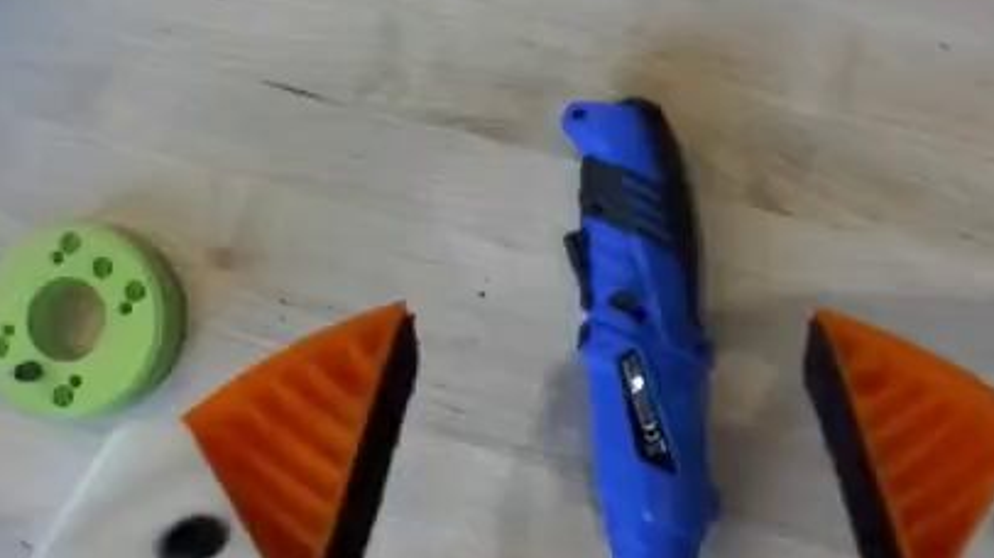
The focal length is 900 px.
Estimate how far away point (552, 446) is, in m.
0.403
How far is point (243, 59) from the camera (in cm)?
42.3
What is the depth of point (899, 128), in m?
0.397
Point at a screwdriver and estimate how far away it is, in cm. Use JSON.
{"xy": [637, 329], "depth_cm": 36.2}
